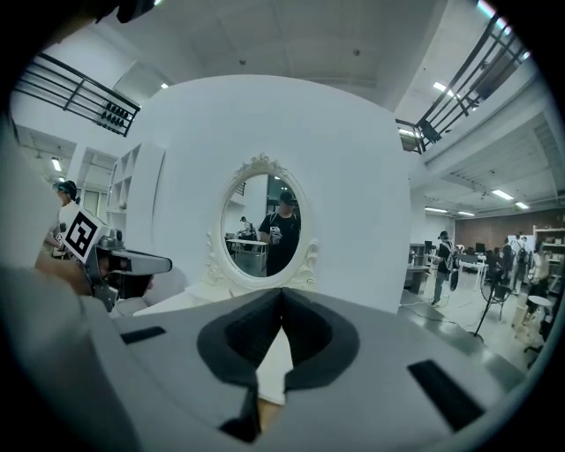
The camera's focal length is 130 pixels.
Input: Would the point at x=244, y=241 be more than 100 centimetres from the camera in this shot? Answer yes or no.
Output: No
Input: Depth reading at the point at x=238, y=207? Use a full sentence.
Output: The depth of the point at x=238, y=207 is 73.7 centimetres.
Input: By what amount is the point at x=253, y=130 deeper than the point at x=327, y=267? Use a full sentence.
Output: Along the optical axis, the point at x=253, y=130 lies beyond the point at x=327, y=267 by 10.6 centimetres.
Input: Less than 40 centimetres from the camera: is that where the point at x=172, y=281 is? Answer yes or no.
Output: No
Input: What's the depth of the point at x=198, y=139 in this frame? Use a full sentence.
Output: The point at x=198, y=139 has a depth from the camera of 82.4 centimetres.
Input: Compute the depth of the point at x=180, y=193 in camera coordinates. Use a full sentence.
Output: In this image, the depth of the point at x=180, y=193 is roughly 84.0 centimetres.
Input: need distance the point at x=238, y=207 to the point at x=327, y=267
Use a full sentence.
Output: Taking depth into account, the point at x=238, y=207 and the point at x=327, y=267 are 56.6 centimetres apart.
